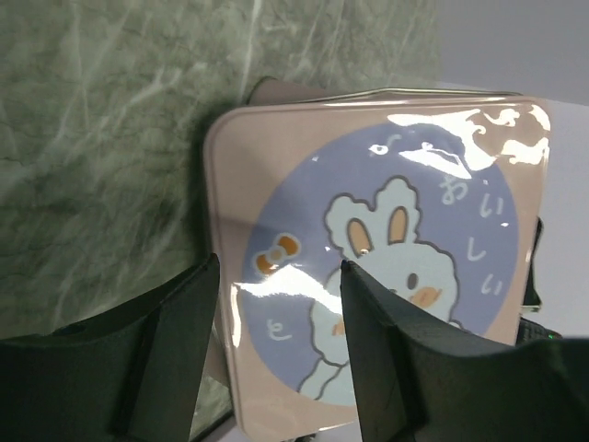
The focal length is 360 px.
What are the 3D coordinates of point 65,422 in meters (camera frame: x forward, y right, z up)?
(0.056, -0.036, -0.031)

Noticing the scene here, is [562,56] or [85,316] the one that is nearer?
[85,316]

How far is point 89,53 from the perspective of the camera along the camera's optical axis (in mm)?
110

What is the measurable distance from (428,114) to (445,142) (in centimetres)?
1.8

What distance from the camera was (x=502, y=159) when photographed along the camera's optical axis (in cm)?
18.8

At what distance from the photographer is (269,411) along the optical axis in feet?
0.634

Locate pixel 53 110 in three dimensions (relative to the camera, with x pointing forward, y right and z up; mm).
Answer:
(106, -71, 34)

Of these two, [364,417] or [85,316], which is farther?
[85,316]

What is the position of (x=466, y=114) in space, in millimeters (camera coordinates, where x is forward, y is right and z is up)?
(174, 84, 53)

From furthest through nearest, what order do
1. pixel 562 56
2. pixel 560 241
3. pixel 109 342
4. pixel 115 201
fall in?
pixel 560 241 > pixel 562 56 > pixel 115 201 > pixel 109 342

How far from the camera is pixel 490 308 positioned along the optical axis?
214mm

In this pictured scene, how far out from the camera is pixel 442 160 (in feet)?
0.587

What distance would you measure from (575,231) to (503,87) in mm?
317

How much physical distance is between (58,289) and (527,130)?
22.5 cm

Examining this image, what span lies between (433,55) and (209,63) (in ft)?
1.844

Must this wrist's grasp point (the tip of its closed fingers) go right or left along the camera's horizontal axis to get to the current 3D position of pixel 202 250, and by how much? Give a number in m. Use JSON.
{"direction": "left", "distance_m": 0.044}

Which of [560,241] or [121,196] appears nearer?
[121,196]

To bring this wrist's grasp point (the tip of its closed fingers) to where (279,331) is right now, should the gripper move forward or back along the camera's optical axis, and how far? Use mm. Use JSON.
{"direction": "forward", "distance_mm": 31}

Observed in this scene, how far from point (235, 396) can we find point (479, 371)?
0.543 ft

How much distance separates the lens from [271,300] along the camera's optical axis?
0.174m

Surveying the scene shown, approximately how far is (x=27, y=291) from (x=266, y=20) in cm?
15.7

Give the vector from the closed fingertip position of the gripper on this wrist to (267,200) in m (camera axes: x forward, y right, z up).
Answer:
(0.009, -0.005, 0.028)

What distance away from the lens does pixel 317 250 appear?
17.4cm

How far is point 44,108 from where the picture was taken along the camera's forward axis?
0.339 feet

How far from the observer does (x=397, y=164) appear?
6.80 inches

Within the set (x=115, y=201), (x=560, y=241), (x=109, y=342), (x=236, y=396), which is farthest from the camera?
(x=560, y=241)

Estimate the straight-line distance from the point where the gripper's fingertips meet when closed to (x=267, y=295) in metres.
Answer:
0.029
